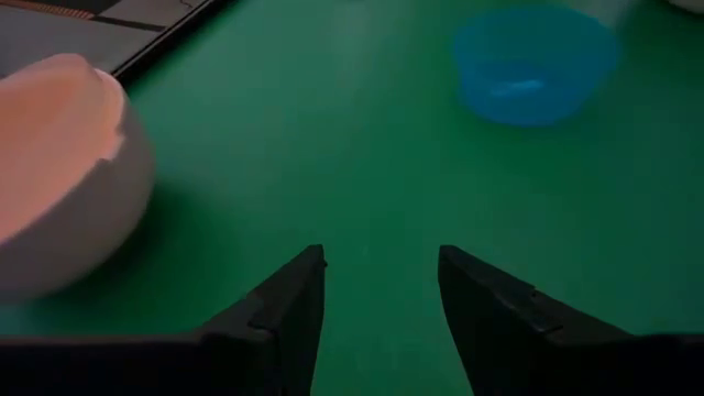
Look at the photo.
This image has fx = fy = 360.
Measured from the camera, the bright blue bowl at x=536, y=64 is 33 centimetres away.
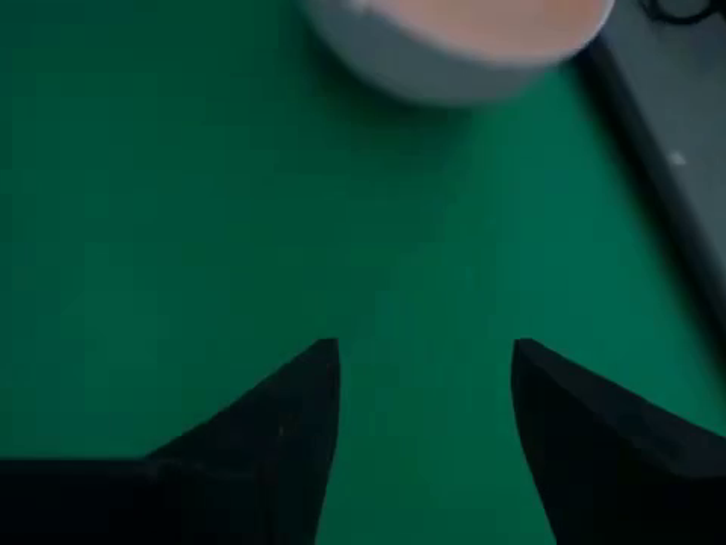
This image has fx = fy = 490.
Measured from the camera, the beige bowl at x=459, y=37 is 22 centimetres away.
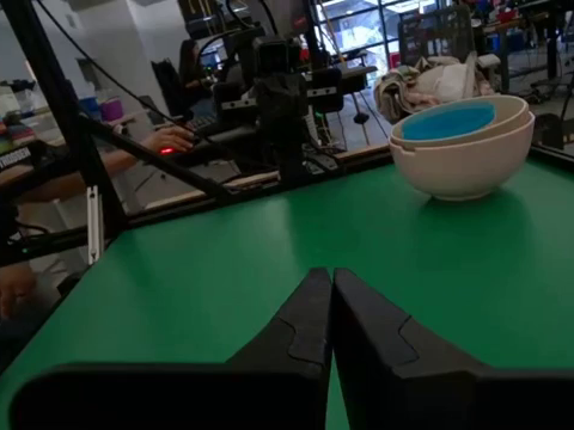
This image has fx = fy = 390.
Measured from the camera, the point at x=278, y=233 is 58 centimetres away.
